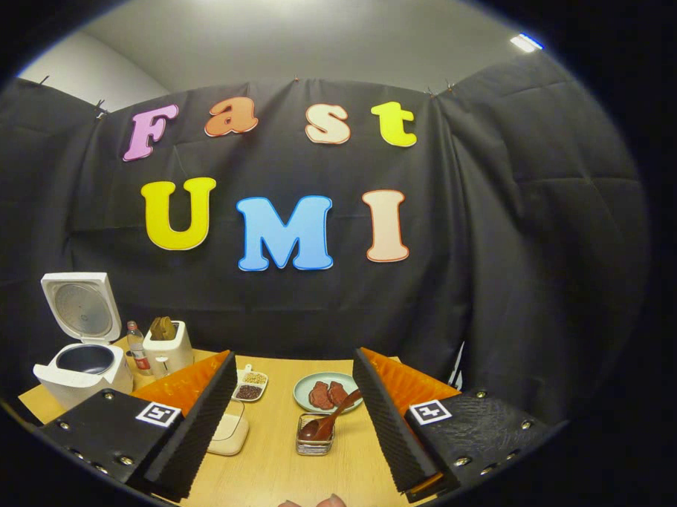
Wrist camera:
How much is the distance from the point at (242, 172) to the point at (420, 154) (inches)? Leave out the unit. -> 29.5
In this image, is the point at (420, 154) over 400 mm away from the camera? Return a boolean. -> true
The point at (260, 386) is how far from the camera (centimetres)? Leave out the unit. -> 57.1
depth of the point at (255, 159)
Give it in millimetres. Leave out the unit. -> 796
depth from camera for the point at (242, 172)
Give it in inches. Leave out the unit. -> 31.0
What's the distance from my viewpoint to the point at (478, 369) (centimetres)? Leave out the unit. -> 67.4
